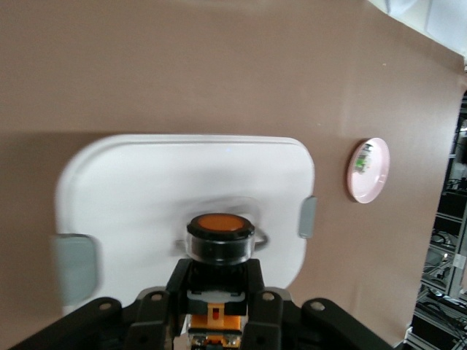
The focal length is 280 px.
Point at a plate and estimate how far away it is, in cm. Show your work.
Position in the image: (368, 167)
Edge pixels: (360, 202), (376, 138)
Apparent size = sqrt((376 - 360)^2 + (202 - 138)^2) = 66 px
Actual size ≈ 18.0 cm
Distance = focal length * actual size / apparent size = 280 * 18.0 / 66 = 76.4 cm
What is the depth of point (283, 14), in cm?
51.7
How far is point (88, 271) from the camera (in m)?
0.255
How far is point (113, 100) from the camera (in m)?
0.381
